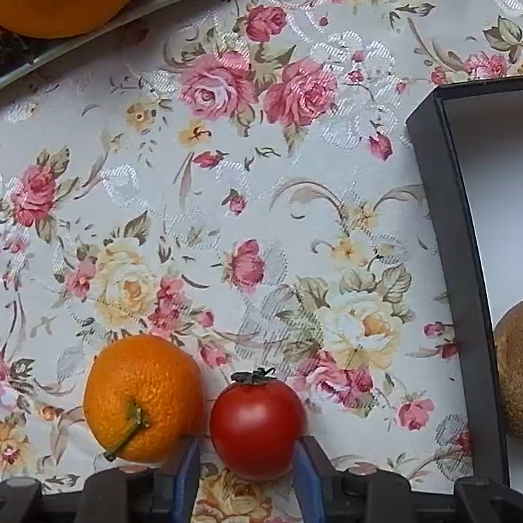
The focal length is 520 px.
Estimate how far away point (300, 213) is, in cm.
17.7
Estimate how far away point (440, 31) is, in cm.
16.4
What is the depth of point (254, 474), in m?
0.166
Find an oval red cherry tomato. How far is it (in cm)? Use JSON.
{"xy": [258, 420], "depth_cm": 15.9}
